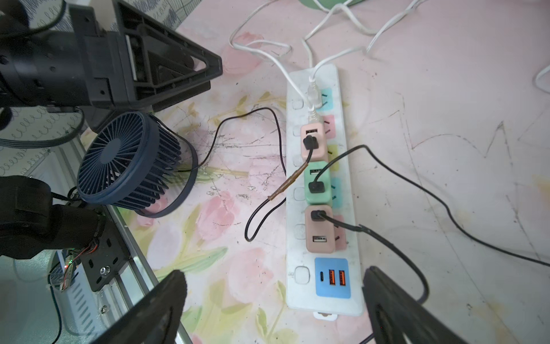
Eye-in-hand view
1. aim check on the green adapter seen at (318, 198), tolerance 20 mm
No.
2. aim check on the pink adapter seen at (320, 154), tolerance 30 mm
No.
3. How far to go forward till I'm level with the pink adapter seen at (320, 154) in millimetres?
133 mm.
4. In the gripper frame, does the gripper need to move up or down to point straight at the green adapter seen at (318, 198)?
Down.
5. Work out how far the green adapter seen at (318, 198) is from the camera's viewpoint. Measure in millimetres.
197 mm.
